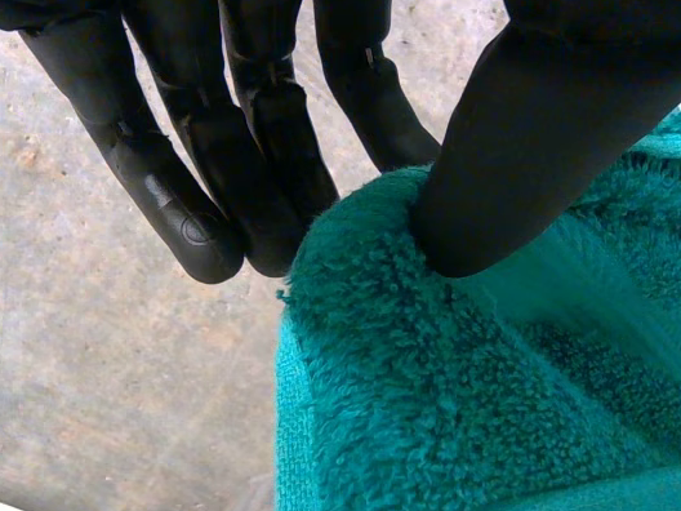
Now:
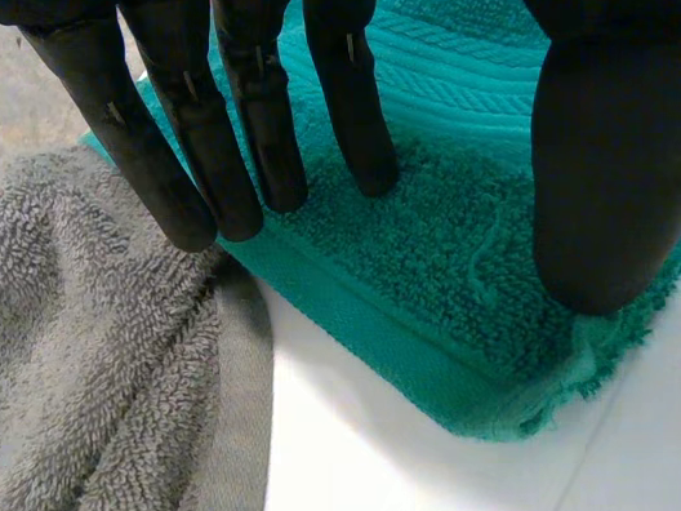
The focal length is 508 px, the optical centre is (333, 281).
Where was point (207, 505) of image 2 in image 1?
out of view
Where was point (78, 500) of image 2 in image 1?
out of view
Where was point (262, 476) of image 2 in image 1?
out of view
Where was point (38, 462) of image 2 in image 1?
out of view
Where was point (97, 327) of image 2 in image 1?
out of view
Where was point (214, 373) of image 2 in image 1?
out of view
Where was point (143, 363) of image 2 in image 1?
out of view
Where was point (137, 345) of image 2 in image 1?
out of view
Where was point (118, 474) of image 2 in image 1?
out of view
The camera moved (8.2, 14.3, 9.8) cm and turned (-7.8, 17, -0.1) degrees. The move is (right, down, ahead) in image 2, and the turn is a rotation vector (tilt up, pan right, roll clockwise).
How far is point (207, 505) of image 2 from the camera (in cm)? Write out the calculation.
Match in image 1: out of view, so can't triangulate
Estimated depth ≈ 14.1 cm
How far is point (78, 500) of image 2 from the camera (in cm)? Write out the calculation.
Match in image 1: out of view, so can't triangulate
Estimated depth ≈ 14.3 cm
